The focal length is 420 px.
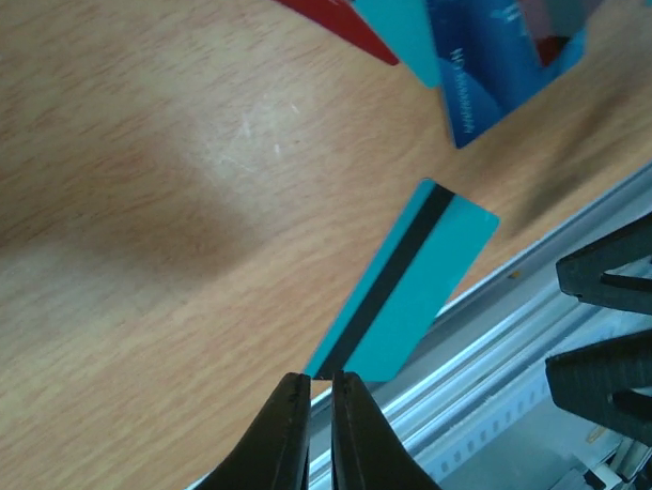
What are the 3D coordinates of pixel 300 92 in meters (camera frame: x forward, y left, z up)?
(0.097, 0.006, 0.036)

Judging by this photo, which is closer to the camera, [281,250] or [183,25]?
[183,25]

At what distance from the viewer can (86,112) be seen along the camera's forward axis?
7.8 centimetres

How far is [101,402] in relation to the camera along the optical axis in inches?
4.56

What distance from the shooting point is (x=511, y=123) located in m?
0.140

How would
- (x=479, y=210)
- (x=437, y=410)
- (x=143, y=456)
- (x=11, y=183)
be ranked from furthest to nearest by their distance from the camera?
(x=437, y=410)
(x=479, y=210)
(x=143, y=456)
(x=11, y=183)

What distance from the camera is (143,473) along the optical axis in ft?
0.462

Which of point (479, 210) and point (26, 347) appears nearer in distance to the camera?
point (26, 347)

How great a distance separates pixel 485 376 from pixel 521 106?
0.157 metres

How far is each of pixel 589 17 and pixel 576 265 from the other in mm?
85

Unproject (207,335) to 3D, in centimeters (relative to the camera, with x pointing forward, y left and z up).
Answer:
(12.3, 3.5, -2.7)

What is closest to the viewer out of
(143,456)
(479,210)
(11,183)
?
(11,183)

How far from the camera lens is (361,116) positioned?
0.109 meters

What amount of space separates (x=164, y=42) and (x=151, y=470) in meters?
0.135

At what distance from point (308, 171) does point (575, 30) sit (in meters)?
0.094

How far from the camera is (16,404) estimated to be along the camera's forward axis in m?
0.103

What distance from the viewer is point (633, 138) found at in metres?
0.186

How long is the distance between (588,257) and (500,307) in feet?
0.204

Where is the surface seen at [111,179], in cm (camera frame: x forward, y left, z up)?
(8.7, 4.5, 1.4)

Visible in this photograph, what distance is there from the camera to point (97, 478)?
0.429ft

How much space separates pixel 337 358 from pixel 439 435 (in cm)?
12.6

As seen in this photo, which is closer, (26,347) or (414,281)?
(26,347)

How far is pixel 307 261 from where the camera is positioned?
0.417 ft
